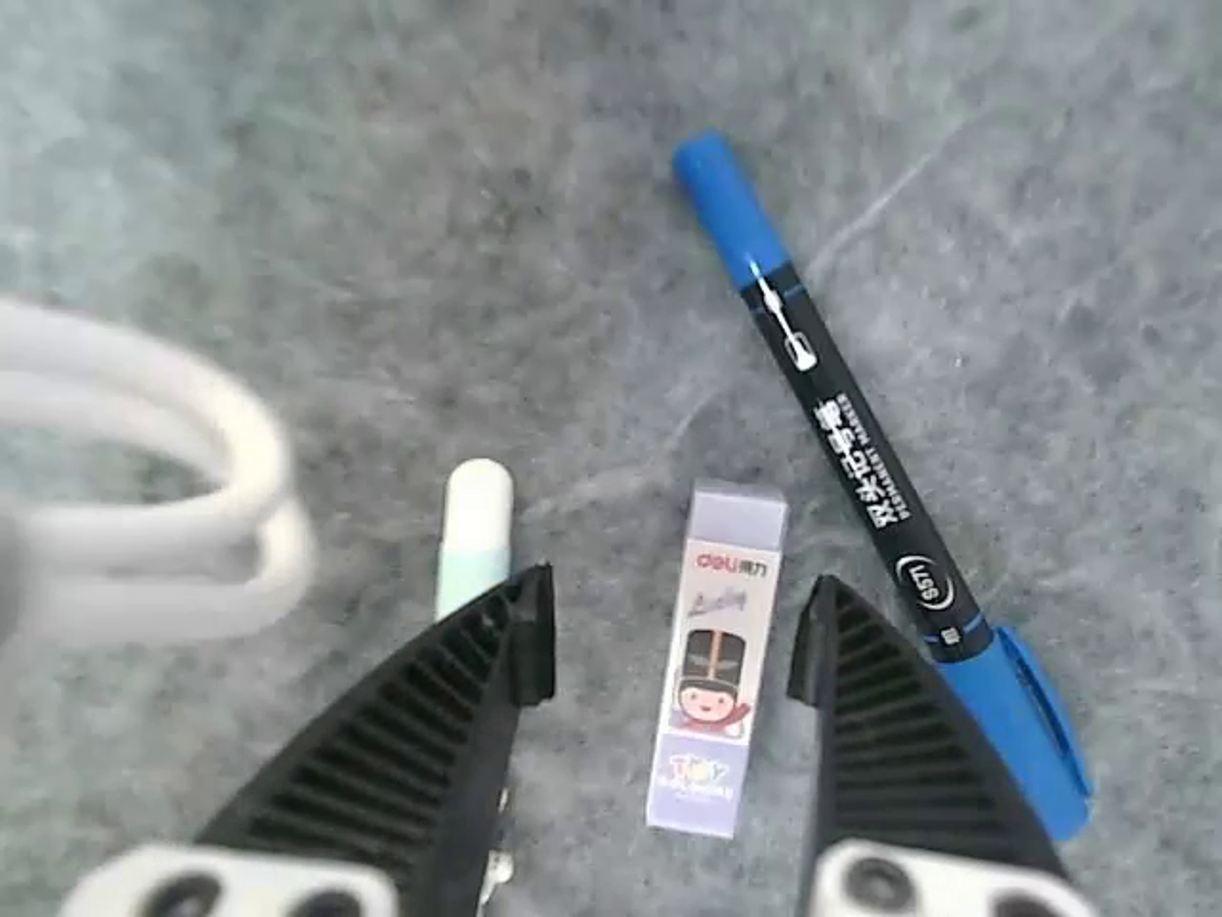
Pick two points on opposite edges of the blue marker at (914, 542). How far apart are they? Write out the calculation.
True span ≈ 13.7 cm
Endpoints: (678, 149), (1084, 825)
Span in the image = √((1084 - 678)² + (825 - 149)²) = 789 px
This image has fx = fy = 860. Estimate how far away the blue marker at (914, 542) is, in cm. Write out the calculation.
Distance from the camera = focal length × true span / span in the image = 860 × 13.7 / 789 = 14.9 cm
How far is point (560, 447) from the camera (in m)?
0.153
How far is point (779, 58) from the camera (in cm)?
14.8
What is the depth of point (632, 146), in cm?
14.9
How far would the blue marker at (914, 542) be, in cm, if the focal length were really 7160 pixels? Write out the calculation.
Distance from the camera = focal length × true span / span in the image = 7160 × 13.7 / 789 = 124.3 cm
